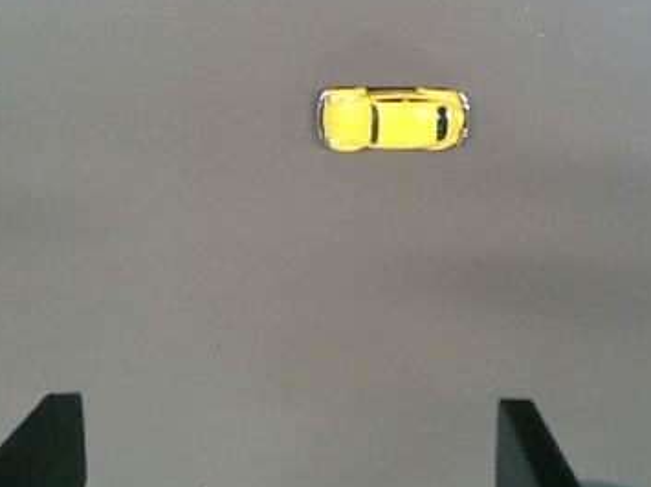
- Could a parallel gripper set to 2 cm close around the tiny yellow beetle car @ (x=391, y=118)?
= No
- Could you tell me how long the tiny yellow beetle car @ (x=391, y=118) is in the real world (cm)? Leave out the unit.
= 11.0
